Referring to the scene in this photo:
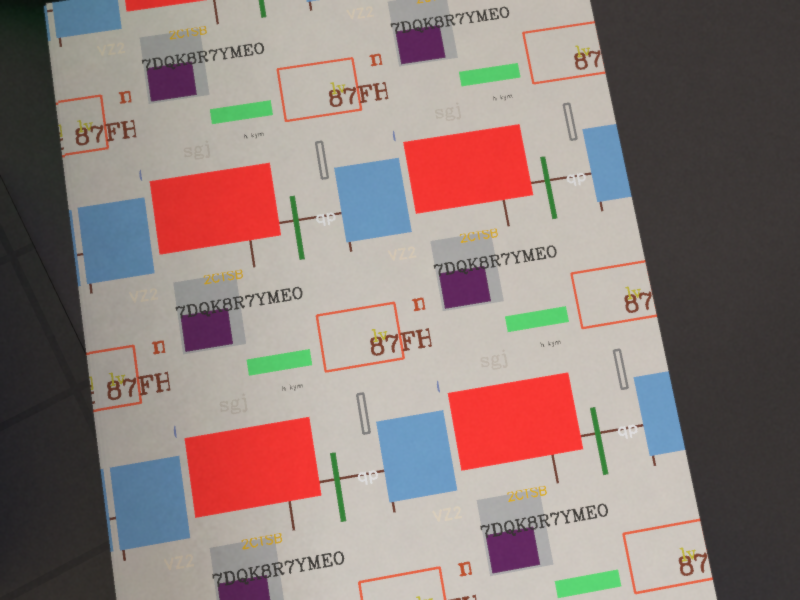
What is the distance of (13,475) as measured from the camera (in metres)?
0.226

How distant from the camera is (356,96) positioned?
0.228 meters

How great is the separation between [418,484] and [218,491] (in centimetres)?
5.0

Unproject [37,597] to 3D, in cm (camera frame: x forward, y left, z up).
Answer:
(22.2, 9.5, -7.8)

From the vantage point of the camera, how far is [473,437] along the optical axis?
21.7cm

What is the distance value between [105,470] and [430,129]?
0.121 metres

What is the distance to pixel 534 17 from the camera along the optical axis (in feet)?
0.764

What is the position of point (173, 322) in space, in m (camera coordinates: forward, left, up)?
(0.218, 0.058, -0.006)

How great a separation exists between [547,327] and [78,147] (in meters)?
0.132

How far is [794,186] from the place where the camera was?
0.803 feet

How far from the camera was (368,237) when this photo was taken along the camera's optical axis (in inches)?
8.77

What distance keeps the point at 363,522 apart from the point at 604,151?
0.116 metres

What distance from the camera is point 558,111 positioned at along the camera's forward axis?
229 millimetres

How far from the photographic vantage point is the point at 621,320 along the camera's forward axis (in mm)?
222

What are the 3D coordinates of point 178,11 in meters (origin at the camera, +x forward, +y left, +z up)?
(0.230, 0.060, 0.078)

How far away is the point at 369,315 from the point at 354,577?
0.216ft

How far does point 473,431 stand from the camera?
21.7 centimetres

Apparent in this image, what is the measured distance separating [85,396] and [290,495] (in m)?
0.064
